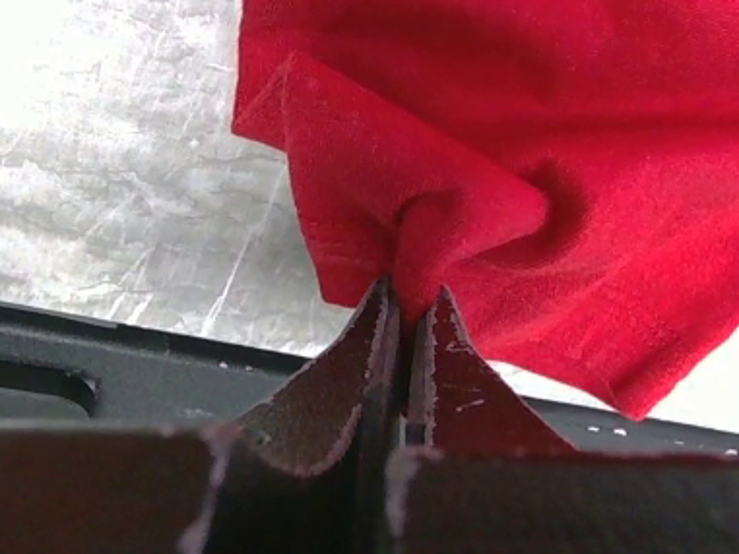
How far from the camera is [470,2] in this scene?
15.4 centimetres

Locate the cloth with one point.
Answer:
[606, 107]

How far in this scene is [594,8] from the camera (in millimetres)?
160

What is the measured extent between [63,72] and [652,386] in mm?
175

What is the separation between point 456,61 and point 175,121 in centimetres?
6.2

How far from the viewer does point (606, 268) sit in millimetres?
186

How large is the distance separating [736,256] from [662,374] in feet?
0.135

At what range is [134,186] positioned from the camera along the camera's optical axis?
0.173 m

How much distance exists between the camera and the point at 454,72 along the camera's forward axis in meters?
0.163

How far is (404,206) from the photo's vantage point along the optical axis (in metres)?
0.159

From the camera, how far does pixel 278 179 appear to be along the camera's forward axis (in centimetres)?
17.7

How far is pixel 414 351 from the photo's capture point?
112 millimetres

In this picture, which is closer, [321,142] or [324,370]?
[324,370]

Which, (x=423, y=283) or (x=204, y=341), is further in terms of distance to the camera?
(x=204, y=341)

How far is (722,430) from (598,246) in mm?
128

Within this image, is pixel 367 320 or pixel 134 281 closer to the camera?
pixel 367 320

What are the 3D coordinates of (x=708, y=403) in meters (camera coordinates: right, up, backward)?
(0.116, -0.043, -0.252)

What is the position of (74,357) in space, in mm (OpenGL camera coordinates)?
(-71, -19, -195)
